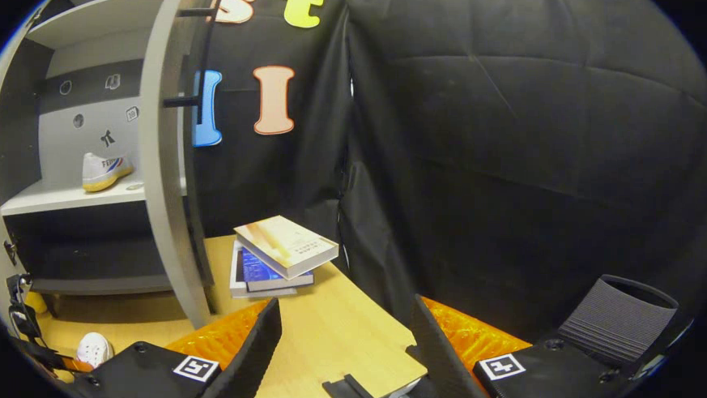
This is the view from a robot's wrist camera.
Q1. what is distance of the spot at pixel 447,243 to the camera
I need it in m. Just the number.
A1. 0.787

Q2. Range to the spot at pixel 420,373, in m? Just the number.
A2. 0.395

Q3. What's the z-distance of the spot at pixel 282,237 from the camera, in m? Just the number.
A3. 0.661

